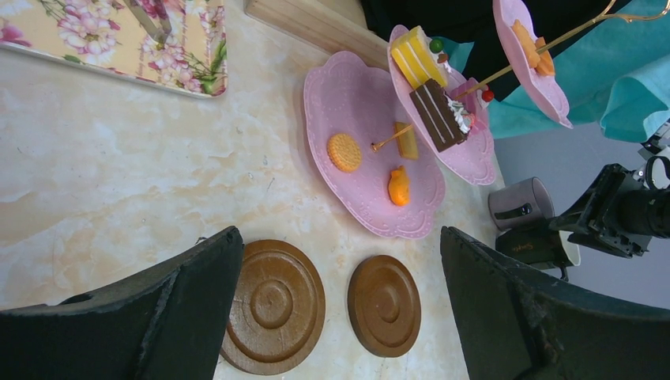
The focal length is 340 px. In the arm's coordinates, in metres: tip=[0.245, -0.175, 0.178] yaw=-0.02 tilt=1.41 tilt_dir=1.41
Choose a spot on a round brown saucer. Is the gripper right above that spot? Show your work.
Round brown saucer: pixel (382, 298)
Spot straight below the gripper: (200, 293)
Error right in the image ~ 0.199 m
Error up in the image ~ 0.019 m
Image right, in the arm's axes = (cos(yaw), sin(yaw)) = (cos(-0.02), sin(-0.02)) = (1.000, -0.020)
Image up, in the arm's axes = (-sin(yaw), cos(yaw)) = (0.020, 1.000)
Move = error right * image right + error up * image up = 0.199 * (1.000, -0.020) + 0.019 * (0.020, 1.000) = (0.199, 0.015) m
Goal = tip + move = (0.245, -0.175) + (0.199, 0.015) = (0.444, -0.160) m
Length of the move = sqrt(0.199**2 + 0.015**2) = 0.200 m
Lined up (within 0.02 m)? 0.200 >= 0.02, so no
